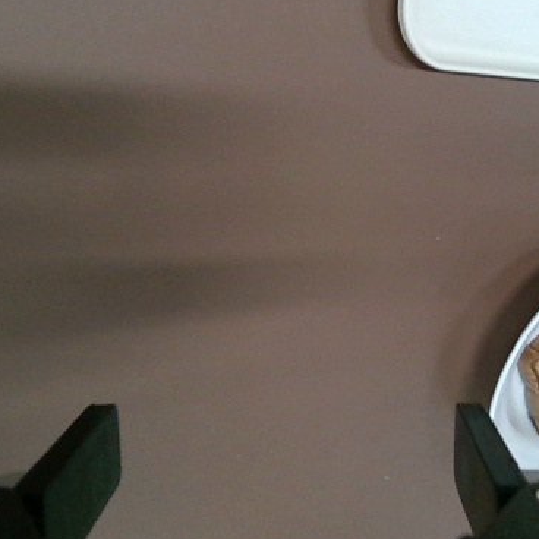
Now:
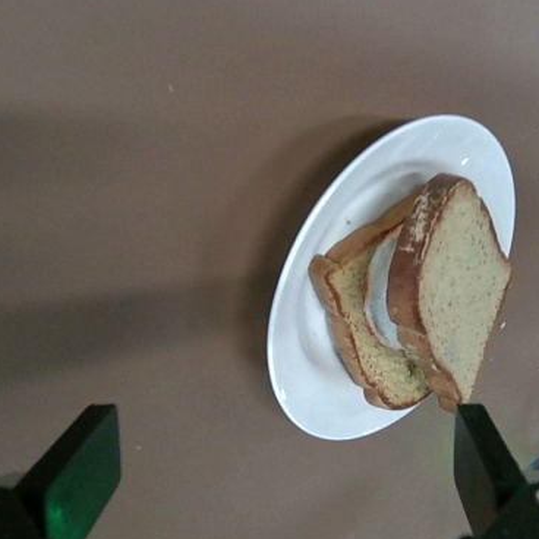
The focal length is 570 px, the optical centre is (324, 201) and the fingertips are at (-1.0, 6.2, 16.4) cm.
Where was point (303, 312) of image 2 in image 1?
[510, 389]
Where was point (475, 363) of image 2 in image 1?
out of view
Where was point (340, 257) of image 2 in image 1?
out of view
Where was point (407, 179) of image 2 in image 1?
out of view
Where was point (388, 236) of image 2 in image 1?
out of view
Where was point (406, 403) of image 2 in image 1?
out of view
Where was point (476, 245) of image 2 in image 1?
out of view
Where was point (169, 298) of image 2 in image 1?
[419, 377]
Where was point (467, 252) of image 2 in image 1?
out of view
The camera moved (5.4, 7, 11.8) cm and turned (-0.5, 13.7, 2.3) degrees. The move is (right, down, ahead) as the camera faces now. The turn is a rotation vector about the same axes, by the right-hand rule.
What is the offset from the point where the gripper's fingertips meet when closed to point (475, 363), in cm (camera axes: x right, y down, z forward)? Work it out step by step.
Same point in image 1: out of view, so can't triangulate
Estimated depth ≈ 37.9 cm
Right of the camera = (x - centre x) * depth / focal length = (475 - 324) * 37.9 / 570 = 10.0 cm
Down from the camera = (y - centre y) * depth / focal length = (363 - 201) * 37.9 / 570 = 10.8 cm
Offset = (right, down, depth) - fingertips = (10.0, 10.8, 37.9) - (-1.0, 6.2, 16.4) = (11.0, 4.6, 21.5) cm
Between the fingers? no
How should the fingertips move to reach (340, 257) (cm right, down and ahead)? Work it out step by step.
Same point in image 1: out of view, so can't triangulate
Estimated depth ≈ 33.3 cm
Right of the camera = (x - centre x) * depth / focal length = (340 - 324) * 33.3 / 570 = 0.9 cm
Down from the camera = (y - centre y) * depth / focal length = (257 - 201) * 33.3 / 570 = 3.3 cm
Offset = (right, down, depth) - fingertips = (0.9, 3.3, 33.3) - (-1.0, 6.2, 16.4) = (1.9, -2.9, 16.9) cm
Between the fingers? no
